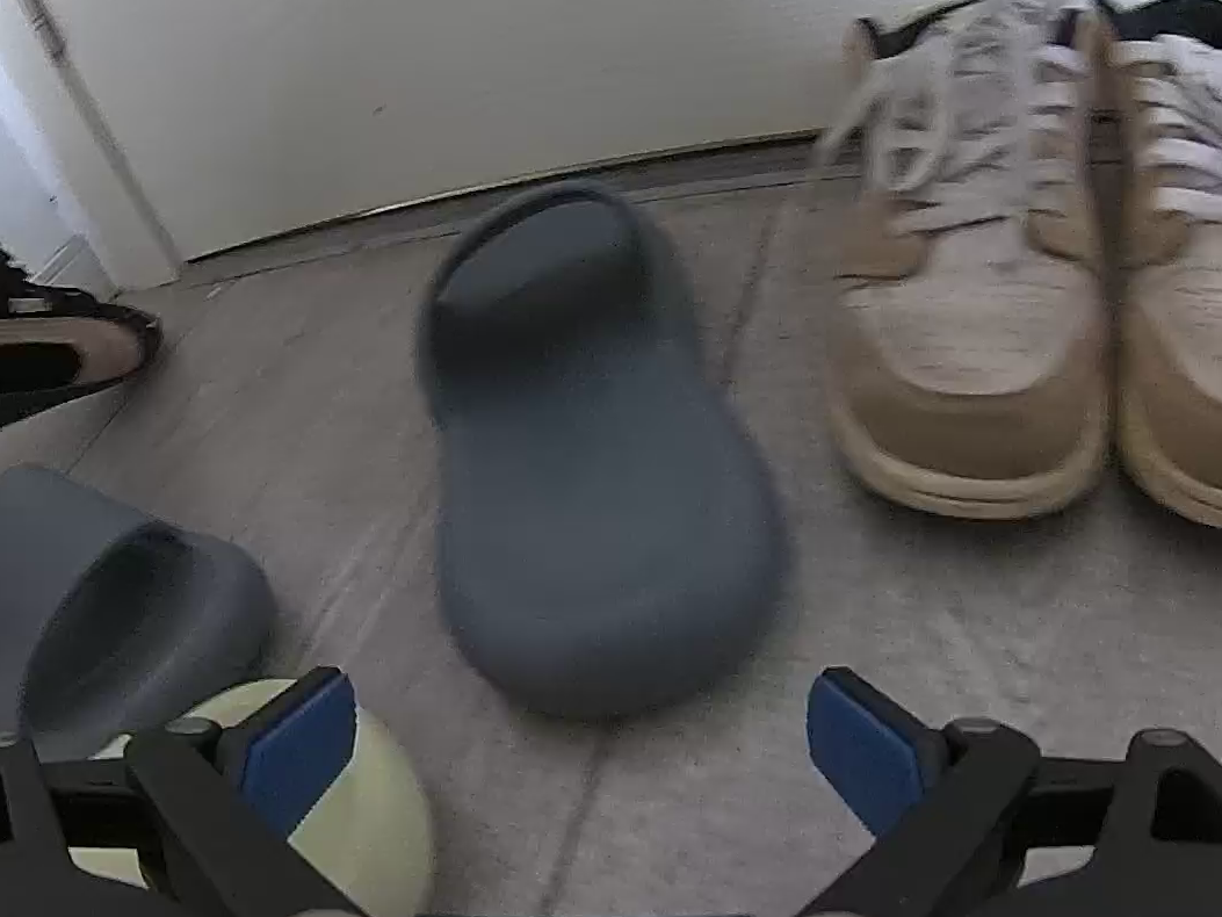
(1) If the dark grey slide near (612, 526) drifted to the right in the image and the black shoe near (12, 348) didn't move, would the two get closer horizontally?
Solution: No.
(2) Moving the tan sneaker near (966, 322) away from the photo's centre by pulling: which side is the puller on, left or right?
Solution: Right.
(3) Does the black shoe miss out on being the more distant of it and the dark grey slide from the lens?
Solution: No.
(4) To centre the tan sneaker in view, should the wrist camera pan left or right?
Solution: Right.
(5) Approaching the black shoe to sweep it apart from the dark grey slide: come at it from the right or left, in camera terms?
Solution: Right.
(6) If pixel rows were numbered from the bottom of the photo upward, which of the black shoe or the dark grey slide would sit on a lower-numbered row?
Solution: The dark grey slide.
